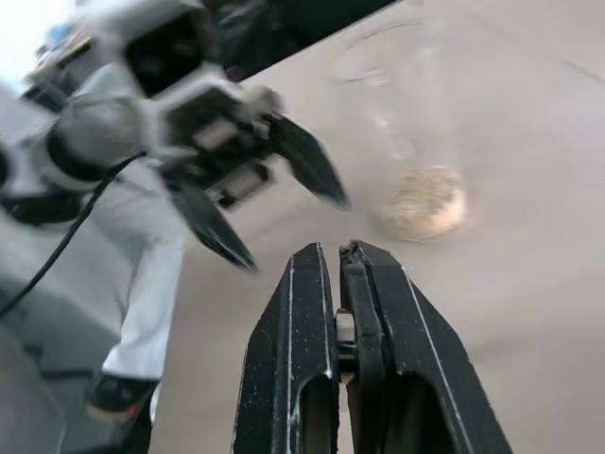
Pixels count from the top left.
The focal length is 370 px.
What's the distance to pixel (42,198) from the camera position? Use a full sentence.

The camera depth at pixel (42,198) is 305 mm.

Tell me how far into the scene pixel (146,130) sits, measured from the camera. Use a full sentence.

Judging by eye, pixel (146,130) is 209 mm from the camera.

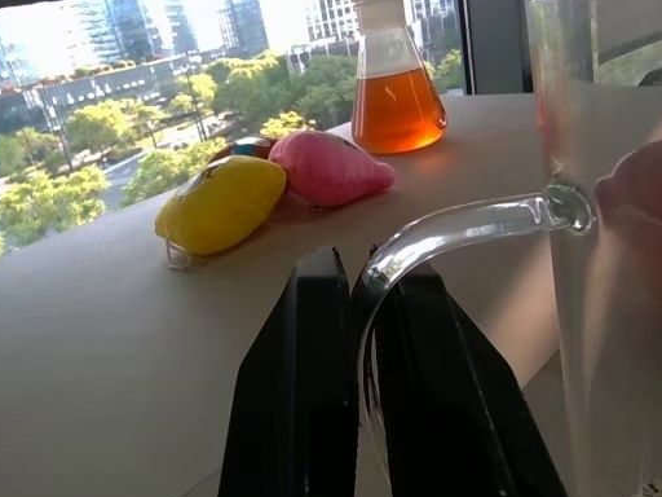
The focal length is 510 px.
What's the distance to pixel (411,312) from the camera position? Use a full sentence.

The camera depth at pixel (411,312) is 74 mm.

Tell me how far into the scene pixel (410,372) sits, measured from the camera. Use a full sentence.

Judging by eye, pixel (410,372) is 68 mm from the camera.

